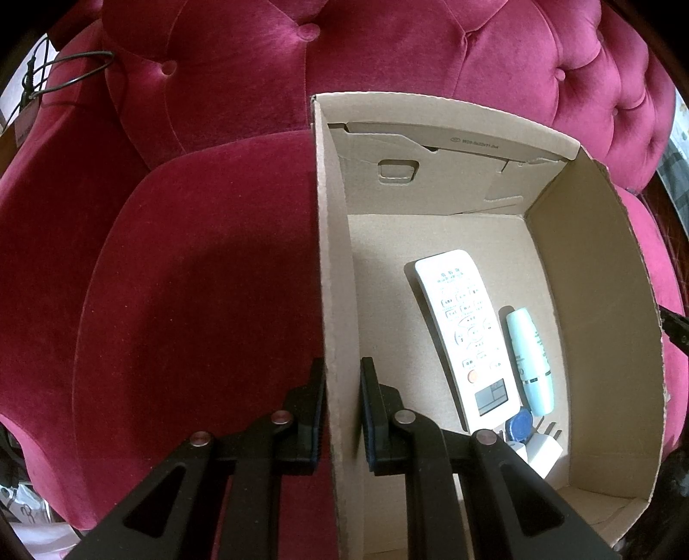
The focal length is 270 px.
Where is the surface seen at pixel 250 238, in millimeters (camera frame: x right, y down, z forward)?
(-79, -51, 222)

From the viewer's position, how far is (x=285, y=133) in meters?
0.290

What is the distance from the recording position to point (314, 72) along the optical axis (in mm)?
224

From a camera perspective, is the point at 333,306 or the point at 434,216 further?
the point at 434,216

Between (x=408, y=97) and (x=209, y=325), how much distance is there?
0.212 metres

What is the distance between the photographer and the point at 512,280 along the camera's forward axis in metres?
0.199

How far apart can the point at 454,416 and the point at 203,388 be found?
187mm

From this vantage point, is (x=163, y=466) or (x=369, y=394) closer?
(x=163, y=466)

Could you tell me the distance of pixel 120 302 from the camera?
20.1 centimetres

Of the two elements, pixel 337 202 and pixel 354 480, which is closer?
pixel 354 480

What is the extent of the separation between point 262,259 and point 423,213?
5.73 inches

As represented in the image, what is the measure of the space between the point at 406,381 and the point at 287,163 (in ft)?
0.811

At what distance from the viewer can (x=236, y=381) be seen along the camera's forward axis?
0.577 ft

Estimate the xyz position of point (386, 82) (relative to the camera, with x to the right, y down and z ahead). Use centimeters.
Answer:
(5.6, -25.4, 23.4)

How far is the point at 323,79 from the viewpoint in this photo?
23.3cm

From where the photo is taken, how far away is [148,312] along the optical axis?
0.646 ft

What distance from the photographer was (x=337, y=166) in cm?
13.5
